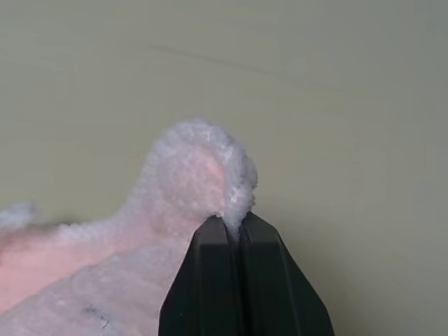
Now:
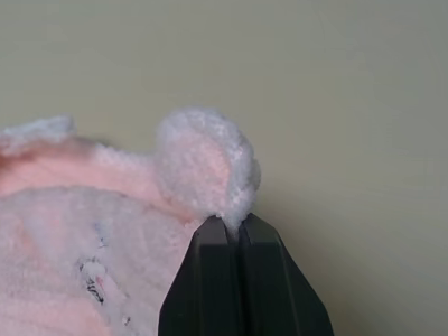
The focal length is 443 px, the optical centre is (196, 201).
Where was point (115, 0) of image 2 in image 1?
[96, 101]
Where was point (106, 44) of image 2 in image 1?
[92, 146]
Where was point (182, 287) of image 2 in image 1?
on the gripper
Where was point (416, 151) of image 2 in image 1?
[411, 231]
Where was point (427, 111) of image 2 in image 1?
[415, 189]
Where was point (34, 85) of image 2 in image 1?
[21, 195]
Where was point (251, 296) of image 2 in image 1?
on the gripper
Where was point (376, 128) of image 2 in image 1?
[370, 210]
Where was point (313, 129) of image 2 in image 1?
[308, 217]
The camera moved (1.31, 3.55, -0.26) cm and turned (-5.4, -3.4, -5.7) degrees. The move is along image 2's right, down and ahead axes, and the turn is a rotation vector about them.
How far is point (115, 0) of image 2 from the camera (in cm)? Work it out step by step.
In image 1: (96, 101)
Lens distortion: small
Corrected for the turn = (96, 101) rotated by (5.4, 3.4, 5.7) degrees = (134, 49)
Parallax in y = 49 - 0 = 49 px
Pixels from centre = 49 - 201 = -152 px
Depth = (focal length * move down - pixels from centre * move ahead) / parallax = (443 * 3.55 - (-152) * (-0.26)) / 49 = (1572.65 - 39.52) / 49 = 1533.13 / 49 = 31.3 cm
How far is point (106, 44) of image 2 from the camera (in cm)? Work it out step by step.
In image 1: (92, 146)
Lens distortion: small
Corrected for the turn = (92, 146) rotated by (5.4, 3.4, 5.7) degrees = (126, 95)
Parallax in y = 95 - 44 = 51 px
Pixels from centre = 95 - 201 = -106 px
Depth = (focal length * move down - pixels from centre * move ahead) / parallax = (443 * 3.55 - (-106) * (-0.26)) / 51 = (1572.65 - 27.56) / 51 = 1545.09 / 51 = 30.3 cm
